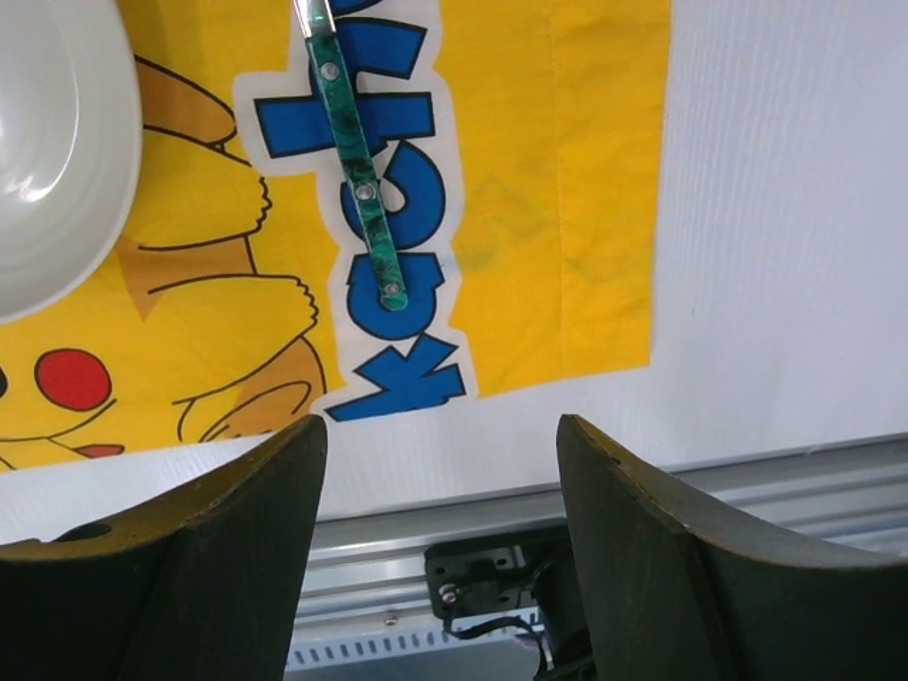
<question>hmm, the green-handled utensil at (363, 185)... left of my hand or right?</question>
<answer>left</answer>
<question>How far forward is the green-handled utensil at (363, 185), measured from the fingertips along where the gripper points, in inches? Leave out the unit.</question>
<answer>4.5</answer>
